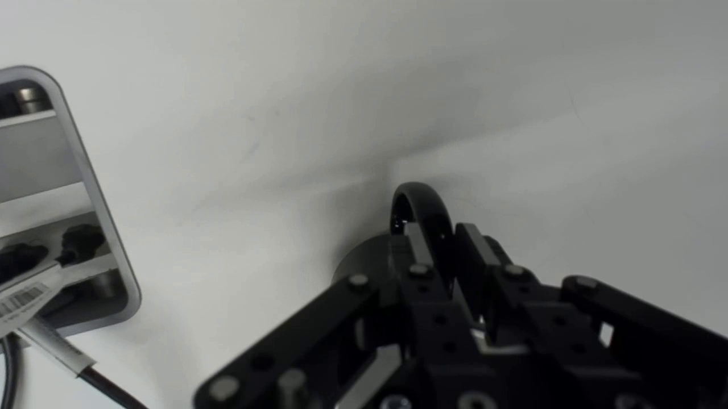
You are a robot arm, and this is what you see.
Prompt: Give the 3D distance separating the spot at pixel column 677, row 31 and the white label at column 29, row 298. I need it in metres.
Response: approx. 0.415 metres

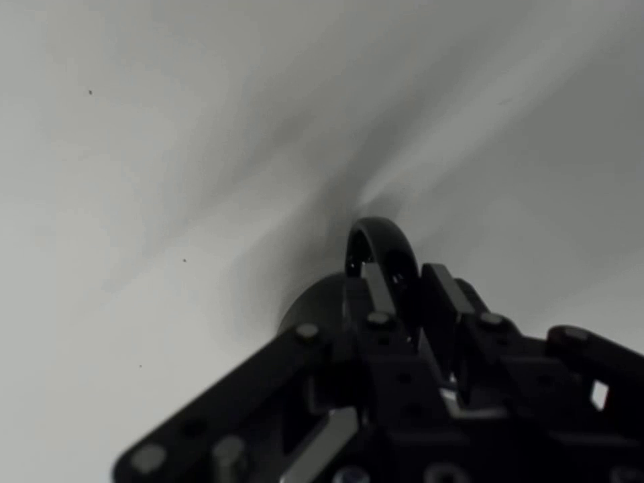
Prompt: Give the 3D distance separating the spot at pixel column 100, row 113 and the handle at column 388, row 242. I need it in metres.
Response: approx. 0.152 metres

